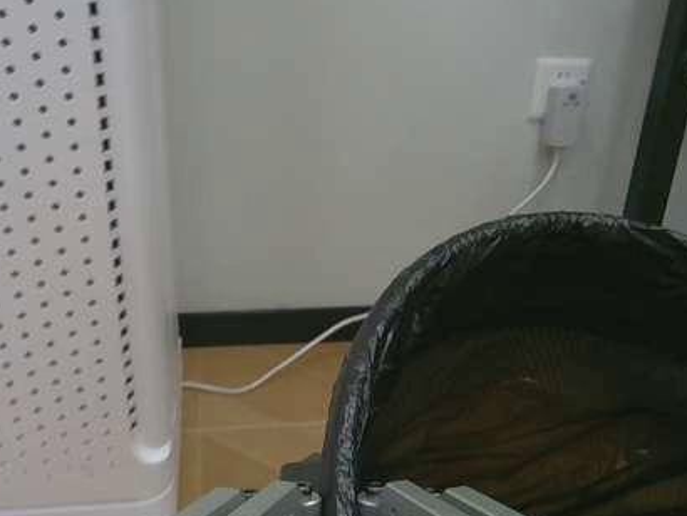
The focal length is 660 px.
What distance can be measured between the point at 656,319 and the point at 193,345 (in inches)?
32.74

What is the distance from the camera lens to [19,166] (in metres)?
0.431

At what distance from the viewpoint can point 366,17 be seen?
92.5 cm

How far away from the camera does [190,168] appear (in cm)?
94.1

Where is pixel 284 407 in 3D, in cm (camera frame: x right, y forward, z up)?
(-8.0, 87.4, -20.3)

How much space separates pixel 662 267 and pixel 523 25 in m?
0.789

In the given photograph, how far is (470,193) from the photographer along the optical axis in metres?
1.036

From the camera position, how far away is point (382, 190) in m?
1.007

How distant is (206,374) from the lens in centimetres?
94.4

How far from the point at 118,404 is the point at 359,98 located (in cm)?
60.2

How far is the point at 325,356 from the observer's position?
1.018 meters

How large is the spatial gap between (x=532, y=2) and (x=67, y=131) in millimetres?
740

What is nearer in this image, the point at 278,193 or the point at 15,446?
the point at 15,446

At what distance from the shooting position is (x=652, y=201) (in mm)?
958

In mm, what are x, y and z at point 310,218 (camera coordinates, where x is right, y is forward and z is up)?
(-50, 1000, 57)

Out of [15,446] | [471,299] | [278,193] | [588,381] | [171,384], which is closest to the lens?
[471,299]

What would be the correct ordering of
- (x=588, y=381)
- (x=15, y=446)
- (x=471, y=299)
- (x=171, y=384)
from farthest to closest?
(x=171, y=384) → (x=15, y=446) → (x=588, y=381) → (x=471, y=299)

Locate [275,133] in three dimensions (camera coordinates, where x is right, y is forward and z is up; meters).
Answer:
(-0.097, 0.950, 0.175)

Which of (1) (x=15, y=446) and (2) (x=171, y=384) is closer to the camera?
(1) (x=15, y=446)

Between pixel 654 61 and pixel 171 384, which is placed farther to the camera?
pixel 654 61

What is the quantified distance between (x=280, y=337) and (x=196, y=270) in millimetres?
169

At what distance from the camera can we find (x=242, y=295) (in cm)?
101.8
